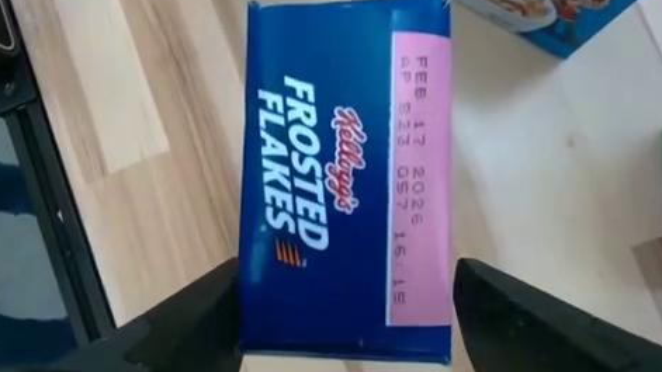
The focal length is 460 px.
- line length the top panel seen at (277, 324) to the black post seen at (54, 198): 19.0 cm
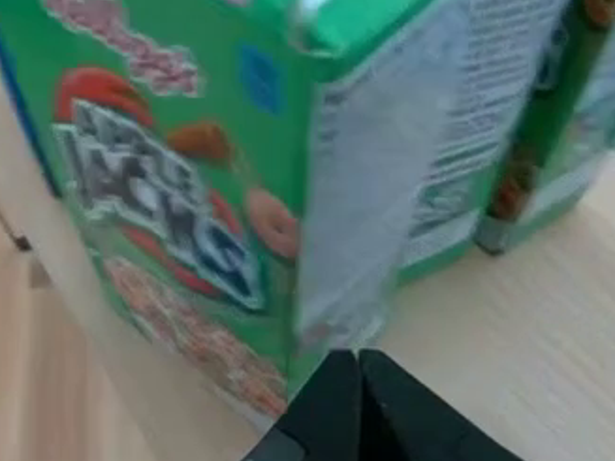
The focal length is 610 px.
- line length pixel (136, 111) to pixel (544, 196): 12.8 cm
